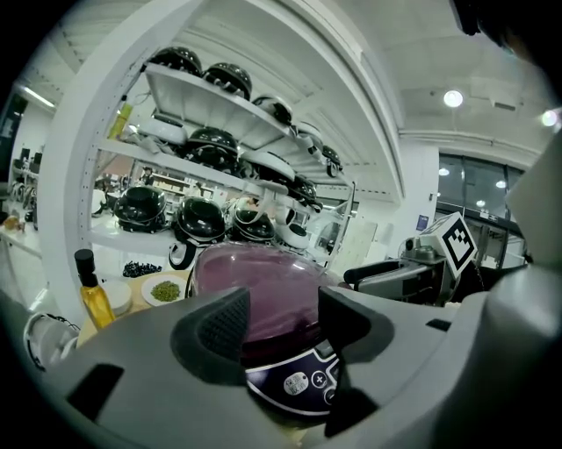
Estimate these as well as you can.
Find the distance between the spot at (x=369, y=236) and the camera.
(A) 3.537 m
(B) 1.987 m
A

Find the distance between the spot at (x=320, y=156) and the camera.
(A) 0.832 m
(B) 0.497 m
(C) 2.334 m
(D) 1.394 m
A

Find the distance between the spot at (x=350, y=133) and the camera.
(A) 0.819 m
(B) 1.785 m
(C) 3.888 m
B

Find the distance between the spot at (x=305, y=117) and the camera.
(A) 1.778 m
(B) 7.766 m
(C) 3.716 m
A

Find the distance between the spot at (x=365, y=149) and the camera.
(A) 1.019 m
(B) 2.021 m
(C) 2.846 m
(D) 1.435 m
B

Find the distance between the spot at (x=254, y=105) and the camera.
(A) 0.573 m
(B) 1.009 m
A

